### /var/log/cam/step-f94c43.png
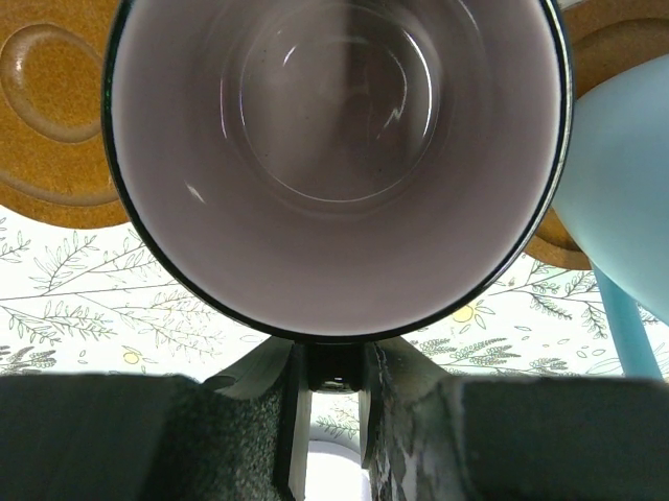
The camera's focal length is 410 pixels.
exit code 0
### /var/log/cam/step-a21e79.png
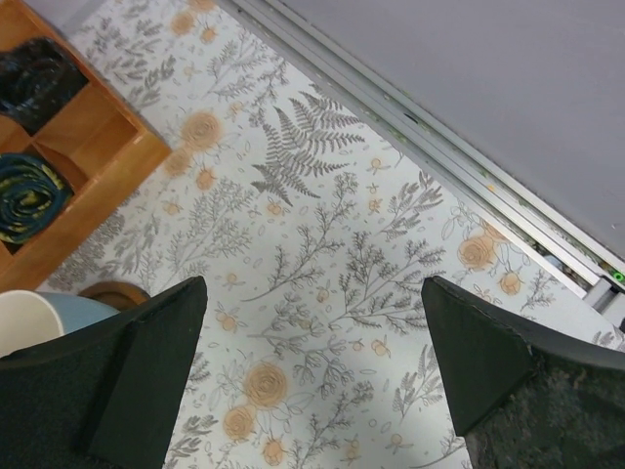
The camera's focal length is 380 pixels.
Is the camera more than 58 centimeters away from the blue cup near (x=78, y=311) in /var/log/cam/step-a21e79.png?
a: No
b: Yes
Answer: a
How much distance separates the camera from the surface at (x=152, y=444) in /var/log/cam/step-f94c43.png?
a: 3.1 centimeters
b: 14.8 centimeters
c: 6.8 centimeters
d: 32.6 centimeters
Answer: a
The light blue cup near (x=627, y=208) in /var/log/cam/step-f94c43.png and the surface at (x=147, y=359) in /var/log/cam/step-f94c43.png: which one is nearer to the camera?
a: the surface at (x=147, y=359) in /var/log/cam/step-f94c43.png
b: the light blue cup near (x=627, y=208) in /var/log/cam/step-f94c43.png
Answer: b
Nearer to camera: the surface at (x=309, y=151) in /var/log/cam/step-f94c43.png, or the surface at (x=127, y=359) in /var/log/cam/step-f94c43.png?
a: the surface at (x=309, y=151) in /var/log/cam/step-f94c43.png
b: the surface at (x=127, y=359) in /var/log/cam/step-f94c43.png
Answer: a
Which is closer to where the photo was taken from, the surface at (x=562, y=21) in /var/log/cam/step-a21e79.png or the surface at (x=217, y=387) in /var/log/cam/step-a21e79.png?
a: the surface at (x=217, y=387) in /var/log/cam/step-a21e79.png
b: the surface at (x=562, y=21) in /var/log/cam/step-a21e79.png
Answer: b
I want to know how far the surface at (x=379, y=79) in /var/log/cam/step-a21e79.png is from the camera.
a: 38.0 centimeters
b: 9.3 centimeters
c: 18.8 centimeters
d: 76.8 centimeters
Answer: a
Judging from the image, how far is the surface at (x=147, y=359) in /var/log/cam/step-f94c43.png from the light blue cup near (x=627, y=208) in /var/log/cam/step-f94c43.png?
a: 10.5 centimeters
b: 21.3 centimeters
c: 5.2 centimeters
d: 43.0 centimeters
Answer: b
